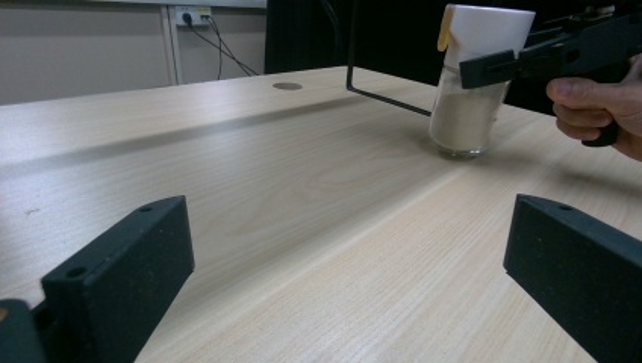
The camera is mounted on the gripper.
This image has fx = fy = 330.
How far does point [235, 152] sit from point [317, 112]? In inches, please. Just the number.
6.5

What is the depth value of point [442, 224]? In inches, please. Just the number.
9.5

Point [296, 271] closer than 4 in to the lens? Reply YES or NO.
NO

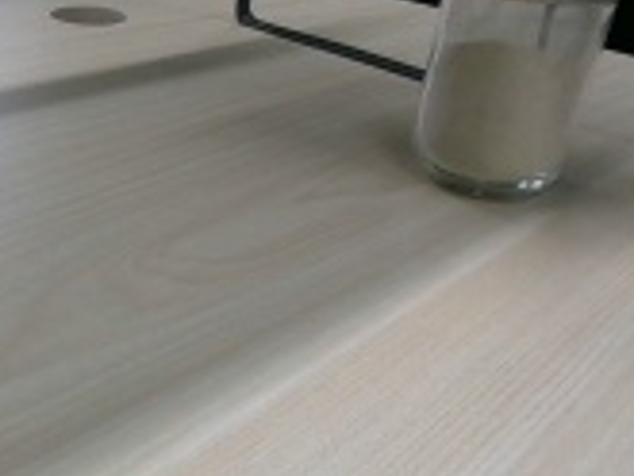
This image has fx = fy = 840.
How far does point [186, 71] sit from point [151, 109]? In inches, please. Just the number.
2.8

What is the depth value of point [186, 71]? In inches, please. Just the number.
18.3

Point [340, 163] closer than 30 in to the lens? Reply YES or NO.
YES

